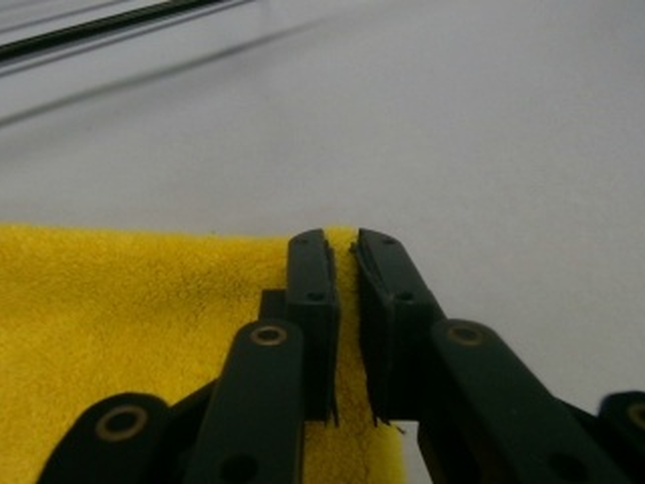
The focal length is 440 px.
**Question:** Please give distance of the spot at pixel 244,234 from the yellow cloth @ 71,323. Give it in inches. Use a full sentence.
**Answer:** The Euclidean distance from the spot at pixel 244,234 to the yellow cloth @ 71,323 measures 2.1 inches.

**Question:** The spot at pixel 545,247 vs the yellow cloth @ 71,323: is the first one nearer the camera?
**Answer:** no

**Question:** How far into the scene is the spot at pixel 244,234, counting from the camera? Give it in inches. Use a full sentence.
**Answer:** The distance between the camera and the spot at pixel 244,234 comes out to 5.2 inches.

**Question:** How far away from the viewer does the spot at pixel 414,111 sit? Give it in inches. Use a full sentence.
**Answer:** The distance between the lens and the spot at pixel 414,111 is 6.6 inches.

